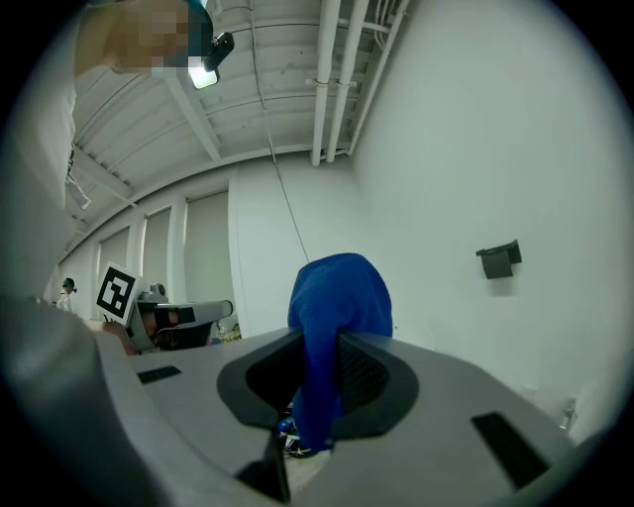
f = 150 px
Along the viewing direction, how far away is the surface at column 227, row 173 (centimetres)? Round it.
About 153 cm

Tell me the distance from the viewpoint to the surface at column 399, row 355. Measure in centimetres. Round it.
About 6 cm

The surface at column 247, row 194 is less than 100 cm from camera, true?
No

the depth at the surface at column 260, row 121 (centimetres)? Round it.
About 123 cm

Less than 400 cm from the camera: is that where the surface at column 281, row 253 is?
Yes

